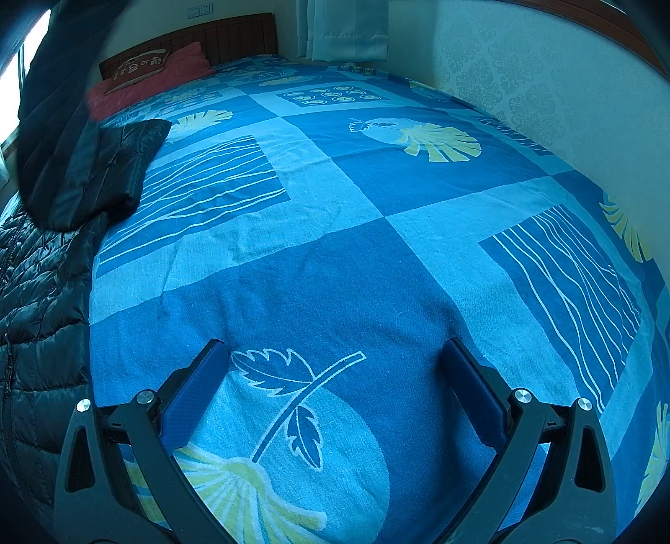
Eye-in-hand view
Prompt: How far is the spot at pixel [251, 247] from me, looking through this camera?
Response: 0.138 meters

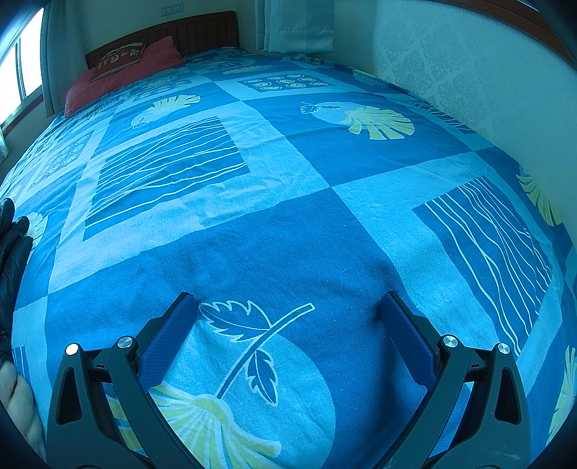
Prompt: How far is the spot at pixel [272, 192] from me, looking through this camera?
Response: 0.148 meters

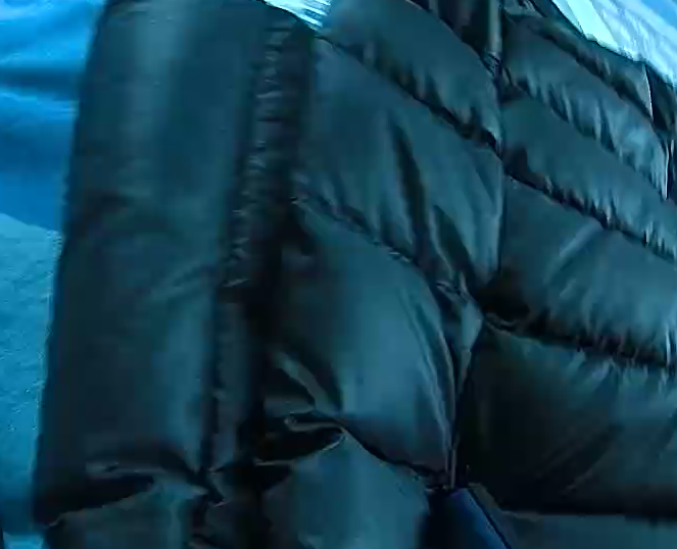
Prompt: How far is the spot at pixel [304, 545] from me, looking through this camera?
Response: 0.089 meters

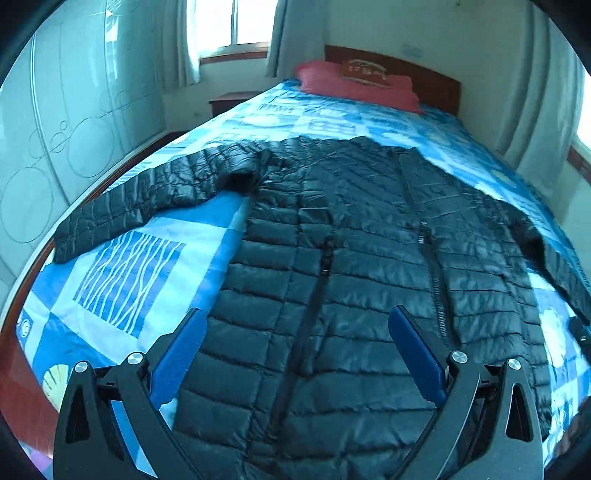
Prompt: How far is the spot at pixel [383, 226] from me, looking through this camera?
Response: 0.293 meters

